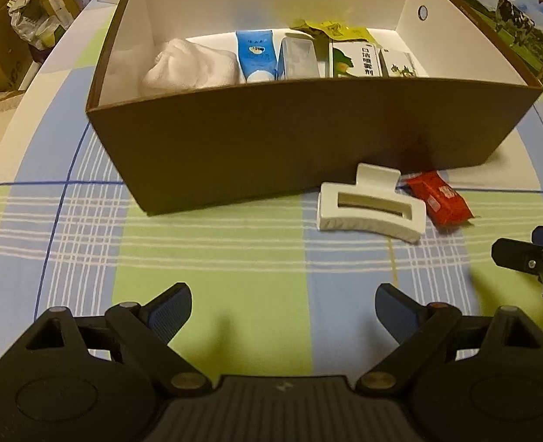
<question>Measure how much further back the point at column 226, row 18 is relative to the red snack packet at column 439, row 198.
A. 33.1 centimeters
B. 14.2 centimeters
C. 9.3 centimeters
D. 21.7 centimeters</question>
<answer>C.</answer>
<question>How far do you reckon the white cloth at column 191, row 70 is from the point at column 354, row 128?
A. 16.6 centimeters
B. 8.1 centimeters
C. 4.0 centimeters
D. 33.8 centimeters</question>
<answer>A.</answer>
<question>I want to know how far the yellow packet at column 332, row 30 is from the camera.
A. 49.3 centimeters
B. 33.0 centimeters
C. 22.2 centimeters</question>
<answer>B.</answer>
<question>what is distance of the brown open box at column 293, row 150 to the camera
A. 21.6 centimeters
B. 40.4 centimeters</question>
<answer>A.</answer>
